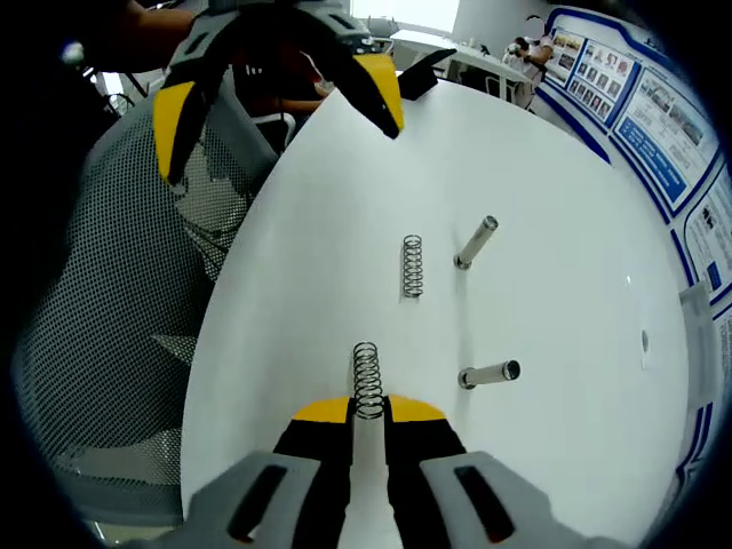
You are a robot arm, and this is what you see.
I want to know how far point (x=206, y=418) is from the camera. Give it in centimetres.
13.0 cm
Which is at less depth: point (x=451, y=185) or point (x=562, y=353)?
point (x=562, y=353)
Is it point (x=571, y=229) or point (x=297, y=240) that's closer to the camera?
point (x=297, y=240)
What's the range from the camera to point (x=347, y=287)? Give it in centimetres.
18.7 cm
Give me the range from the camera to point (x=233, y=323). Give it in centimetres.
16.6 cm
how far apart point (x=562, y=353) and point (x=451, y=185)
Give it in centimetres.
22.0 cm
